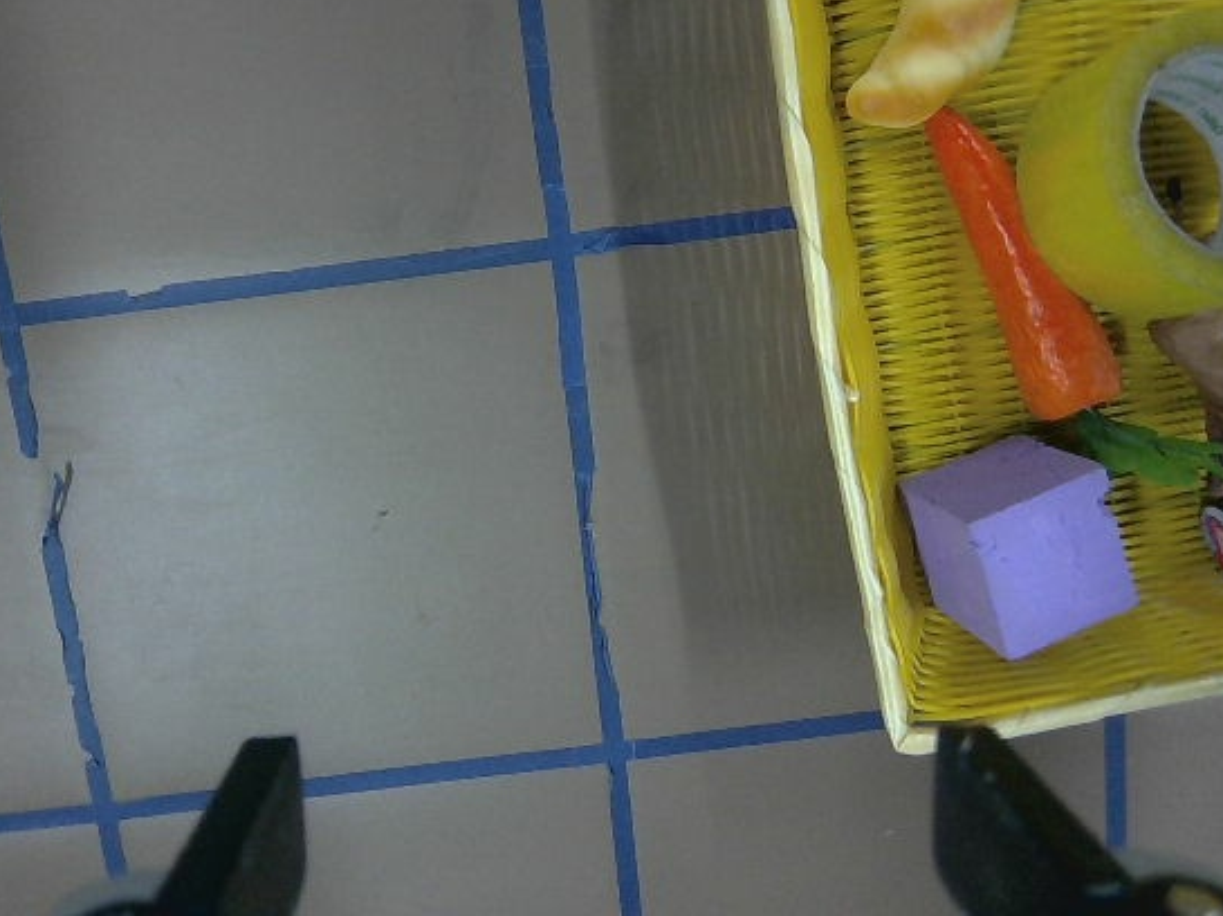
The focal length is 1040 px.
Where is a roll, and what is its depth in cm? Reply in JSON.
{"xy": [1100, 225], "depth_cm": 37.8}
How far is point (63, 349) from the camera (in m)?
0.45
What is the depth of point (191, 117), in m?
0.43
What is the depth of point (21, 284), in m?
0.45
